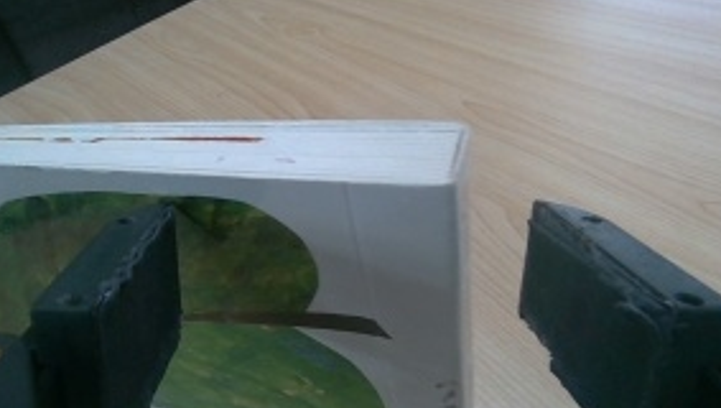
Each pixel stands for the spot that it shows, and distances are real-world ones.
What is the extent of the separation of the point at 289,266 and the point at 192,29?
42.5 cm

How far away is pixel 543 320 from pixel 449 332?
0.02 m

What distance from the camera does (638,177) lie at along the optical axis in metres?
0.25

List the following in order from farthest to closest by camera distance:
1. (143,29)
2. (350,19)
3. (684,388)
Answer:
1. (143,29)
2. (350,19)
3. (684,388)

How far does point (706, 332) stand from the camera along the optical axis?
0.226 ft

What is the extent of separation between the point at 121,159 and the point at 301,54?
0.32 meters

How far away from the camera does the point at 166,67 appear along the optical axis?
1.369 ft

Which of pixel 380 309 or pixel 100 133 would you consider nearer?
pixel 380 309

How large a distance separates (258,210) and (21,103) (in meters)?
0.43

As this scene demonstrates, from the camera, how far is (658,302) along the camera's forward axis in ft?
0.23

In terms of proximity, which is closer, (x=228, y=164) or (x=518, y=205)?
(x=228, y=164)

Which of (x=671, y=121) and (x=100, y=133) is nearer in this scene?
(x=100, y=133)

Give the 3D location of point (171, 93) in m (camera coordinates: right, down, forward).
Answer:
(-0.135, -0.079, 0.383)

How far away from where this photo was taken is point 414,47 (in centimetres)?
37.1

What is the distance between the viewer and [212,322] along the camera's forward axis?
0.11 m

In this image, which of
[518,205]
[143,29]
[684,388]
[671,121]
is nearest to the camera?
[684,388]

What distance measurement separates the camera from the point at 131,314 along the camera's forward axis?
0.233 ft

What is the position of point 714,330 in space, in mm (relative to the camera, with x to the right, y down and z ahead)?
(41, 15, 69)

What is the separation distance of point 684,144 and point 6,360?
10.95 inches

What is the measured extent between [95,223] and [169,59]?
0.36m

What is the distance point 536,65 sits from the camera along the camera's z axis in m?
0.33

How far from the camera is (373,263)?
3.35 inches

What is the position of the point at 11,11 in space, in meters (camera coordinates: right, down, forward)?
(-0.655, -0.362, 0.973)
